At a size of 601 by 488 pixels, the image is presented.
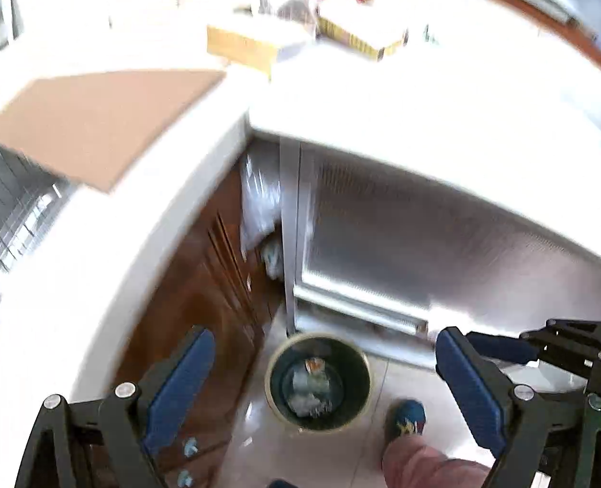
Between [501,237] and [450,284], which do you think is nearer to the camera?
[501,237]

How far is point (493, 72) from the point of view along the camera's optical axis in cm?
31.3

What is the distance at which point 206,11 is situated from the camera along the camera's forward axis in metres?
0.413

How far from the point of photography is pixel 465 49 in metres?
0.361

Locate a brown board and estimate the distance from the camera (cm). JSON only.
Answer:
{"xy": [98, 122], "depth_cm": 19.8}

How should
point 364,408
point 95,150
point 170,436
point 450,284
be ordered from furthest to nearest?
point 364,408
point 450,284
point 95,150
point 170,436

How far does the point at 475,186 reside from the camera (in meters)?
0.184

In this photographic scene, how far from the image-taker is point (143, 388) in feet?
0.227

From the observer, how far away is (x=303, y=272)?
18.07 inches

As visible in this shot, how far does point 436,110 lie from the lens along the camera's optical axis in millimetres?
230

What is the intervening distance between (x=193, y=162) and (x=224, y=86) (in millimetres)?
99

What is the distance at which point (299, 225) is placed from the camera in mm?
340

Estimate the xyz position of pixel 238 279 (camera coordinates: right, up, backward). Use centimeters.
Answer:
(-8.4, -4.8, -38.9)

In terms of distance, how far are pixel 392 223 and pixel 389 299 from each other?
0.184m

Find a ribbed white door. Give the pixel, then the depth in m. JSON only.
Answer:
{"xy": [419, 242], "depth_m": 0.326}

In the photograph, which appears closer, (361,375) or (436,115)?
(436,115)

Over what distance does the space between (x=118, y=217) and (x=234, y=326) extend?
0.330 meters

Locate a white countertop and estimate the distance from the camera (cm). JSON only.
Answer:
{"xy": [371, 103], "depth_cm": 22.7}

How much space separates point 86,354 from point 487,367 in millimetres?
175

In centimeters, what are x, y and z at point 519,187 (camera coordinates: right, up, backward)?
(17.1, 4.6, -18.2)
